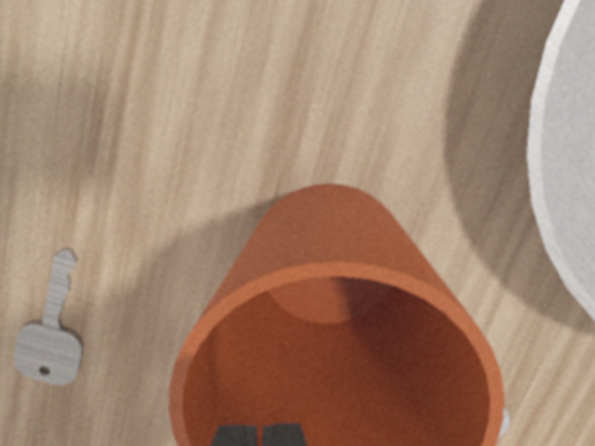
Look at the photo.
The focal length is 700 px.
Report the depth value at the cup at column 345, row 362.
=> 216 mm.
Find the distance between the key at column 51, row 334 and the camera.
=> 240 mm.
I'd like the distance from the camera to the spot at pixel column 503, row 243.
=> 229 mm.
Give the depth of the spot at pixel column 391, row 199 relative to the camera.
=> 224 mm.
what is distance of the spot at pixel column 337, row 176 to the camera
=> 222 mm.
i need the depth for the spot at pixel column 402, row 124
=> 216 mm.
